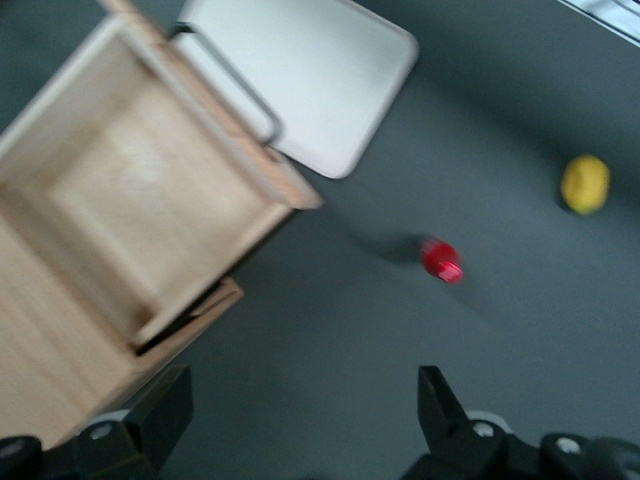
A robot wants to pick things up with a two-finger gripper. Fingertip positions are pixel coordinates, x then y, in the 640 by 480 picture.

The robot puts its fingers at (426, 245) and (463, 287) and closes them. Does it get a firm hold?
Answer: Yes

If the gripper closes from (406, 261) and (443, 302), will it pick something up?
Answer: No

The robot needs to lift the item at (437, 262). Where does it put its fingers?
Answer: [[417, 262], [472, 266]]

